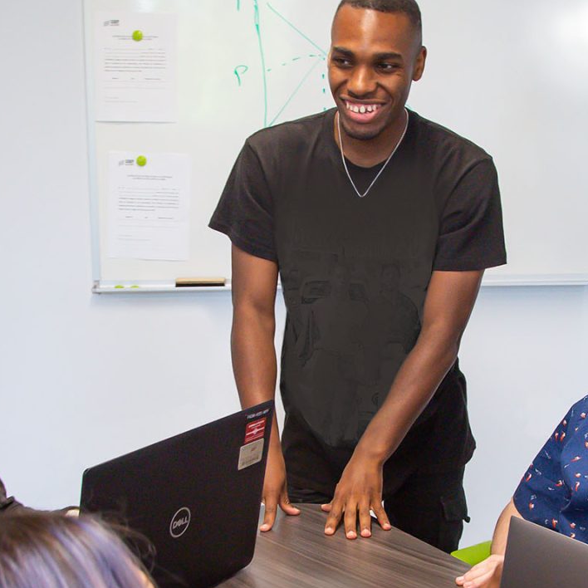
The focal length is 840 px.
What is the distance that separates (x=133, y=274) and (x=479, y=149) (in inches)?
50.3

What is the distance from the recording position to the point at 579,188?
2.93m

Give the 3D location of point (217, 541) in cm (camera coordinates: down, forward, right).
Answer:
(38, 128, -12)

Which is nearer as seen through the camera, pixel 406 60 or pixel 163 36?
pixel 406 60

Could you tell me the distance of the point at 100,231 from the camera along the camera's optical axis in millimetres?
2629

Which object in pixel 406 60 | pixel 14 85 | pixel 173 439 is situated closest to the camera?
pixel 173 439

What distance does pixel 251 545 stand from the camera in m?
1.35

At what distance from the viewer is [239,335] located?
1.82 metres

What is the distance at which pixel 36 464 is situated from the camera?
2.71 meters

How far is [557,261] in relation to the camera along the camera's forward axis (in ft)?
9.65

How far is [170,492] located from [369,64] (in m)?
0.96

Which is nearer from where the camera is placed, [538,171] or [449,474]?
[449,474]

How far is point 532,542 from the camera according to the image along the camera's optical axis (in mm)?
1025

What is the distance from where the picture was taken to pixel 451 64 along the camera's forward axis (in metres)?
2.75

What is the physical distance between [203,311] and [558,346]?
1.30m

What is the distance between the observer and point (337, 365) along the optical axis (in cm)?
183

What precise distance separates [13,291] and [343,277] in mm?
1283

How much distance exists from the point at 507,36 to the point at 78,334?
171 cm

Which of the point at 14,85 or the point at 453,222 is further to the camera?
the point at 14,85

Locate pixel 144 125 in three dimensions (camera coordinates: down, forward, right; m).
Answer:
(-0.52, 2.59, -0.46)

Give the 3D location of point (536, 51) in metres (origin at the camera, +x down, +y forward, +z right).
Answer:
(-0.81, 2.81, 0.81)

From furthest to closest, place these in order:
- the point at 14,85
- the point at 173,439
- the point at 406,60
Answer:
the point at 14,85 → the point at 406,60 → the point at 173,439

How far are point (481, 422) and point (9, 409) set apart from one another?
63.4 inches
